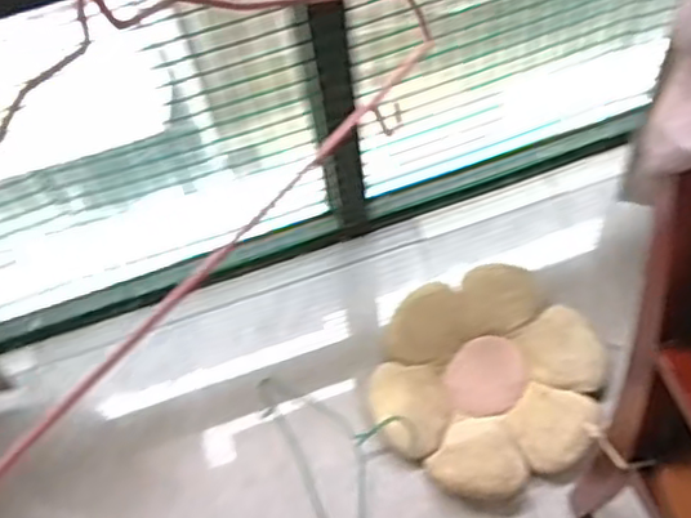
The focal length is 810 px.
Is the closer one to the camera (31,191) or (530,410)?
(31,191)

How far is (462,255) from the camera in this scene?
165.3 cm

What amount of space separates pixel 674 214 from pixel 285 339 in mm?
977

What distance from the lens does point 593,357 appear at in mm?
1398

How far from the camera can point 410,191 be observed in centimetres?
158.1

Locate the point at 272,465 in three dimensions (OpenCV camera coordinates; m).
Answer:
(-0.128, 0.363, 1.415)

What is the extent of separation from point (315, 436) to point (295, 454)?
4.6 cm

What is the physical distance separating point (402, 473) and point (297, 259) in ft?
1.613

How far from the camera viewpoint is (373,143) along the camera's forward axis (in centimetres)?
141.7

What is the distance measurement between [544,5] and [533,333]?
0.549 meters

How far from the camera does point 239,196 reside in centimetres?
148.0

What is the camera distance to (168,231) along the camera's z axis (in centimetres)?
149.9

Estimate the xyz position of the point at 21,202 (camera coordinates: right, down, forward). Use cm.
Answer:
(-49.3, -8.5, 123.9)

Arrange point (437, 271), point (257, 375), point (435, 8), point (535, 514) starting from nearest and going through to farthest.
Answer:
point (435, 8) < point (535, 514) < point (257, 375) < point (437, 271)

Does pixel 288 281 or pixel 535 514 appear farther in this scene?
pixel 288 281

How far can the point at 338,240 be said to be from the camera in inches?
64.95

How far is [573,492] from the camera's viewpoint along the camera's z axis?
1.352 m

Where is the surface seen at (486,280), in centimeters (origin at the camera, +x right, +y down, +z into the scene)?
(26.5, 4.0, 151.6)

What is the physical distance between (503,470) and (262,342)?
0.515 meters

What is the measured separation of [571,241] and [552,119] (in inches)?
11.17

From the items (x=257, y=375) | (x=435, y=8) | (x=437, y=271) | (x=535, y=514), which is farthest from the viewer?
(x=437, y=271)

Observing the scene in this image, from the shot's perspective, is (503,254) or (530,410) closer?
(530,410)

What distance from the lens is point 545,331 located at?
141.6cm
